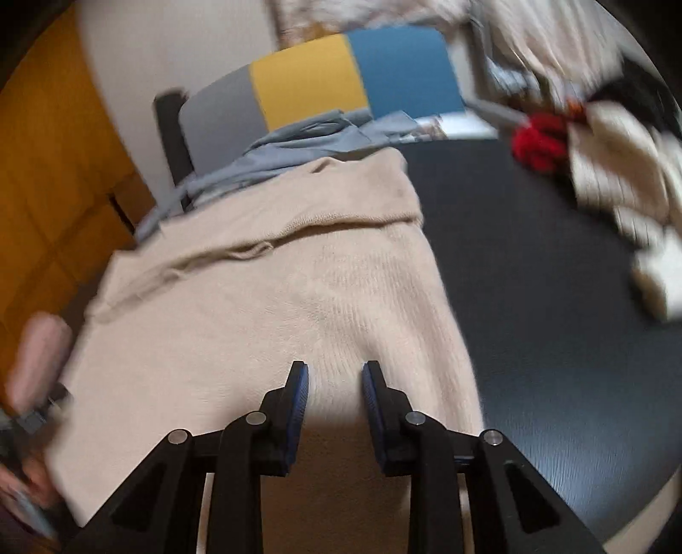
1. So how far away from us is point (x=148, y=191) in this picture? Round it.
116 centimetres
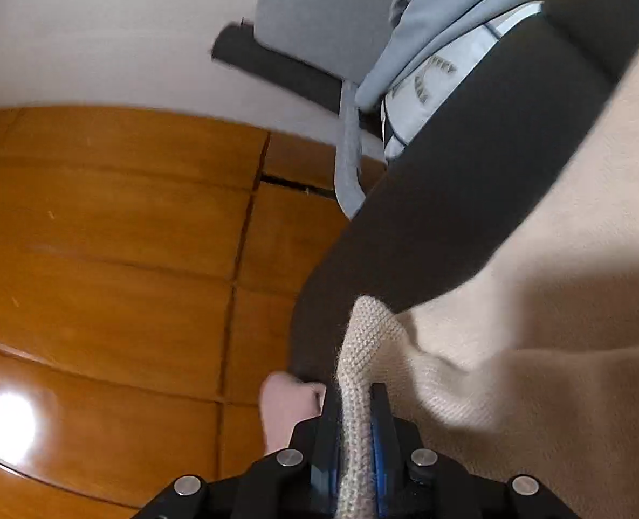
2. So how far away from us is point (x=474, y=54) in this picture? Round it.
43 centimetres
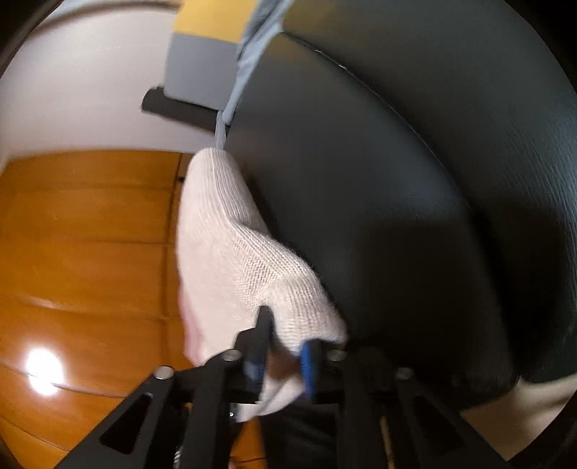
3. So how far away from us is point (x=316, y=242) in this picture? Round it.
15 centimetres
